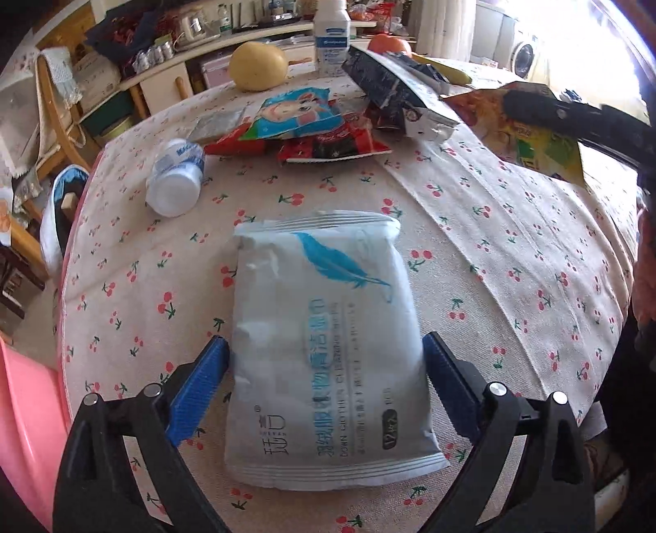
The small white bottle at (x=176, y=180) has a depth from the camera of 5.7 inches.
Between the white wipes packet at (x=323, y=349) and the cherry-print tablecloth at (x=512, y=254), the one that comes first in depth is the white wipes packet.
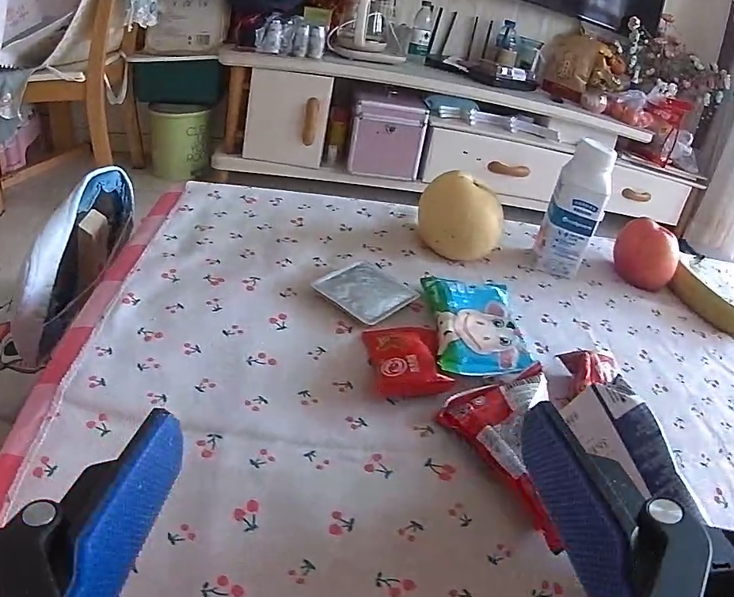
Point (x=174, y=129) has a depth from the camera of 54.0 inches.
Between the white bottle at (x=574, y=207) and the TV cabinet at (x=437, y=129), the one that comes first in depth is the white bottle.
